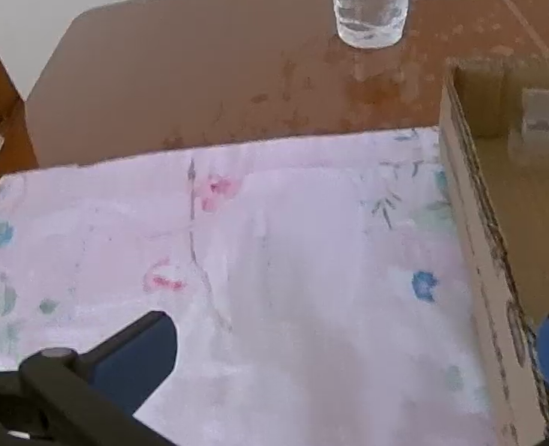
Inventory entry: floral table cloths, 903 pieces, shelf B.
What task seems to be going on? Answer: Possibly handling the cloth with a gripper
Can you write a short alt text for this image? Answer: A dark gripper reaches over a pale floral cloth on a brown table, with an open box and a clear glass nearby.
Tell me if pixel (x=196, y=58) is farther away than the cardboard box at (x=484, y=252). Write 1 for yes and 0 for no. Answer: 1
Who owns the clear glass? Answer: Can't tell from the photo
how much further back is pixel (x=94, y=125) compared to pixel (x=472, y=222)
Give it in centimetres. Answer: 18.1
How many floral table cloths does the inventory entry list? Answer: The entry lists 903 pieces.
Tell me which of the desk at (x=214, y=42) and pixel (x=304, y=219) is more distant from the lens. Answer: desk at (x=214, y=42)
